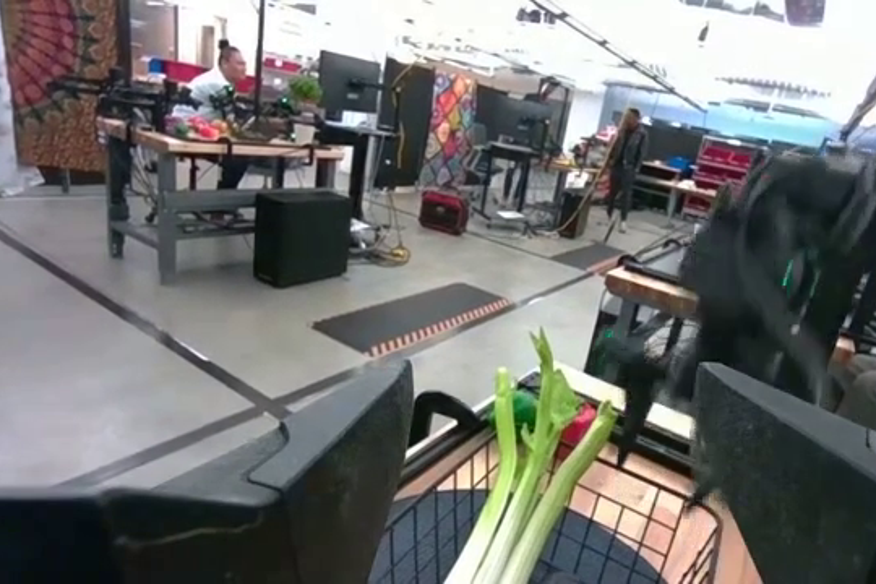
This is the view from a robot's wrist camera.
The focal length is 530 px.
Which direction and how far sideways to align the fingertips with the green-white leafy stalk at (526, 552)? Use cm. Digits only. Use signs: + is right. -0.4
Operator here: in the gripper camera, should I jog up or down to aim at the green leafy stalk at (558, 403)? down
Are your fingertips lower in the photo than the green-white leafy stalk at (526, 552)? no
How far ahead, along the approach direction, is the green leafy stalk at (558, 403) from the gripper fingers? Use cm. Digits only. 36.4
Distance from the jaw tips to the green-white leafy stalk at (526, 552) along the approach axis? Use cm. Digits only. 24.3
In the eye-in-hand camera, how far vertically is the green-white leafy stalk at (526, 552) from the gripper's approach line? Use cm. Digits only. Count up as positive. -29.7
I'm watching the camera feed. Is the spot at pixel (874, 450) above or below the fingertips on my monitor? below
